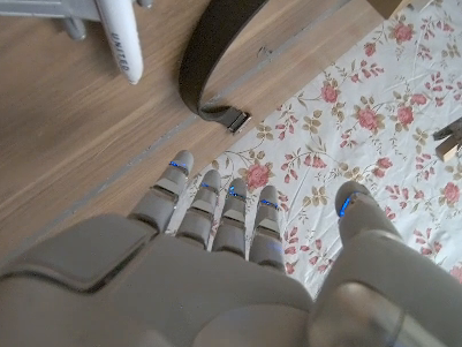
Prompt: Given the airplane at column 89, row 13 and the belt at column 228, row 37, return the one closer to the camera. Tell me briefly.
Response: The nearer one is the airplane.

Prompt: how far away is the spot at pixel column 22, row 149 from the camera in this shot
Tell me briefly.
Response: The camera is 19.5 cm from the spot at pixel column 22, row 149.

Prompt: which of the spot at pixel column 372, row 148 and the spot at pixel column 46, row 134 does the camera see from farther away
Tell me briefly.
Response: It's the spot at pixel column 372, row 148.

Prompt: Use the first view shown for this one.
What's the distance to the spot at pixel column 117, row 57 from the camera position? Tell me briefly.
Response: Estimated at 16.7 cm.

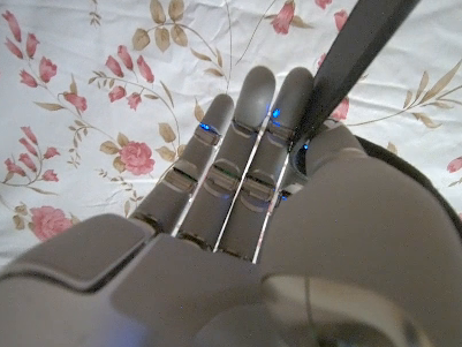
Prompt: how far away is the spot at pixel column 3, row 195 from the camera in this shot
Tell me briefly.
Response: 41.4 cm from the camera.

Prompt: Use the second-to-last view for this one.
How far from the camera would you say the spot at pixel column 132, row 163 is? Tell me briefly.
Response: It's about 33.5 cm away.

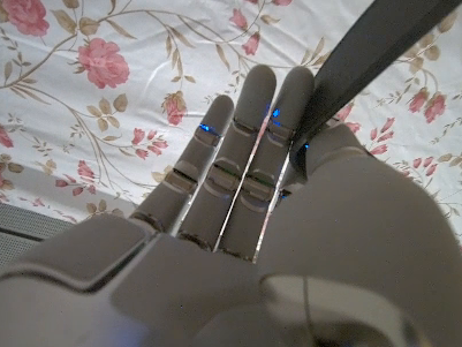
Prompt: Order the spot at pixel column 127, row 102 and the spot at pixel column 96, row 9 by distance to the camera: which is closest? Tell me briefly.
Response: Going with the spot at pixel column 96, row 9.

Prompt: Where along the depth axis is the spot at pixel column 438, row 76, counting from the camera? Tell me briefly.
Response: Its depth is about 34.1 cm.

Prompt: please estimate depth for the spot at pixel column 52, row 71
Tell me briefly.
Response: Close to 36.6 cm.

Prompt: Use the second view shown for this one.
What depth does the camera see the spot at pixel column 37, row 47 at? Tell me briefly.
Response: Roughly 30.2 cm.

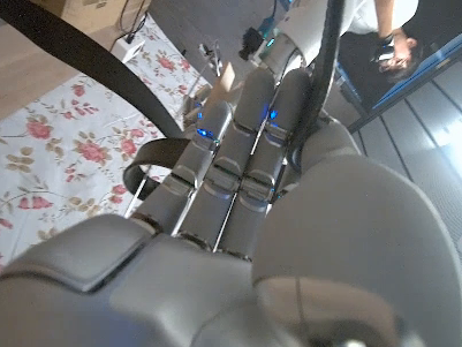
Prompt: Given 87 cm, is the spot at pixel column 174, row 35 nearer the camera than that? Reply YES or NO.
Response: NO

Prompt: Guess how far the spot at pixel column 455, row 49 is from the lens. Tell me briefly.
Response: It's roughly 180.7 cm from the lens.

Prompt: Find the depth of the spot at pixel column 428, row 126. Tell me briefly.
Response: I'd say 165.6 cm.

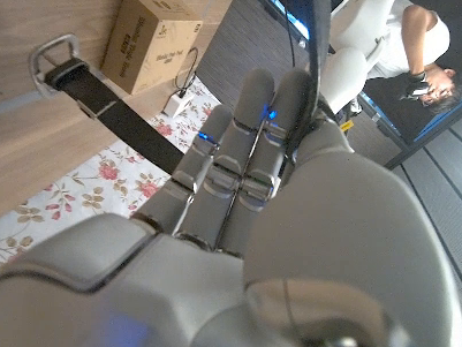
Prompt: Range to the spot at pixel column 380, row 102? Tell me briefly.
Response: It's about 201.6 cm away.

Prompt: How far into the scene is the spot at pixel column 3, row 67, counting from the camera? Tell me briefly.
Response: 33.0 cm from the camera.

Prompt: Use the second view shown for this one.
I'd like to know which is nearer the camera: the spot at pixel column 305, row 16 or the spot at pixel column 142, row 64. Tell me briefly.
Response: Pretty sure it's the spot at pixel column 305, row 16.

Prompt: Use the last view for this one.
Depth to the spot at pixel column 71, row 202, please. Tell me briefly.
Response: The camera is 62.0 cm from the spot at pixel column 71, row 202.

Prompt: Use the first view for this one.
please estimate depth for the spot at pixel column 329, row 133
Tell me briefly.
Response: Approximately 66.3 cm.

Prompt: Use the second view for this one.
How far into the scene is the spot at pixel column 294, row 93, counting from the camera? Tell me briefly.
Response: 11.6 cm from the camera.

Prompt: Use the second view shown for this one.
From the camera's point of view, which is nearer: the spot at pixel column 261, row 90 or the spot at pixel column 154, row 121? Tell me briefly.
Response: The spot at pixel column 261, row 90 is closer.

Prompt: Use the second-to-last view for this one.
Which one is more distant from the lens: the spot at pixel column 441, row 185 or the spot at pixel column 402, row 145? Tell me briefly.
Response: The spot at pixel column 402, row 145.

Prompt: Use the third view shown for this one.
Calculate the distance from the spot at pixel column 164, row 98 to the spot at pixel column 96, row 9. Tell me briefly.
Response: Approximately 11.4 cm.

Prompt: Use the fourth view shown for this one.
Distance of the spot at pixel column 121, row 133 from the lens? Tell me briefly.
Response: It's 81.4 cm away.

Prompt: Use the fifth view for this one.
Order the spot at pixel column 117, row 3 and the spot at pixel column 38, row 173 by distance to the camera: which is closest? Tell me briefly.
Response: The spot at pixel column 117, row 3 is nearer.

